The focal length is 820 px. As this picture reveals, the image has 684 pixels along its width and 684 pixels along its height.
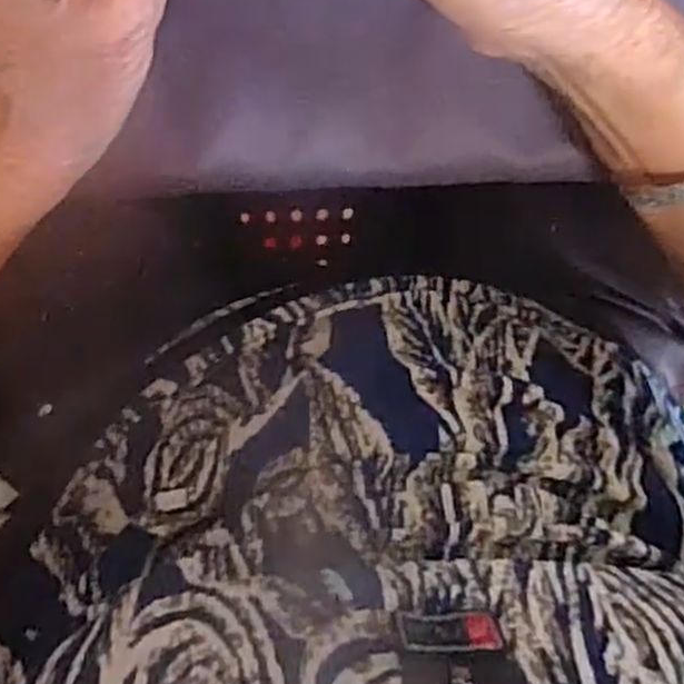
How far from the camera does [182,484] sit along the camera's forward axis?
11.19 inches

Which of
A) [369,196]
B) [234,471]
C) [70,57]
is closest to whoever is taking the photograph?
[70,57]

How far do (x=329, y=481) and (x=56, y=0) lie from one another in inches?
6.71

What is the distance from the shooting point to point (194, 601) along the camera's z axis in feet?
0.777

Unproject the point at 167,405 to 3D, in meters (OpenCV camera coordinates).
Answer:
(-0.064, 0.020, 0.303)

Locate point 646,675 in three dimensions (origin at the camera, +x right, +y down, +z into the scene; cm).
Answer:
(7.4, 7.7, 22.8)

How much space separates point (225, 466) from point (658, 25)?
0.628ft

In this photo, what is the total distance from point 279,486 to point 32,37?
159mm

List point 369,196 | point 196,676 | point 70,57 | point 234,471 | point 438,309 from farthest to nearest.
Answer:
point 369,196
point 438,309
point 234,471
point 196,676
point 70,57

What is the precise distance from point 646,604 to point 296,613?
9.6 cm

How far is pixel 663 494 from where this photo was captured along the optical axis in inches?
12.38

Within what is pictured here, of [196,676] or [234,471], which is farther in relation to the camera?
[234,471]

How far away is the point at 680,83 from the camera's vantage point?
0.754 feet

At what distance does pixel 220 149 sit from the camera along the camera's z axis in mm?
274

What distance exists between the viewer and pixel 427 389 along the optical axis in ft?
0.972

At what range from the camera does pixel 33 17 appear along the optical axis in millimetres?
184

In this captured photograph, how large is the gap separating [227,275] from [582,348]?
0.538 feet

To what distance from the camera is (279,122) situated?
278mm

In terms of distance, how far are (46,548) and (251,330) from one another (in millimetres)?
104

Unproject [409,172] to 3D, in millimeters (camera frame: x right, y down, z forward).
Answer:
(25, -64, 296)

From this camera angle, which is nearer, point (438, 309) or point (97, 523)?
point (97, 523)

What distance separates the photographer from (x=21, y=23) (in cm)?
18.5

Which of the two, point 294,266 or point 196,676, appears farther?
point 294,266
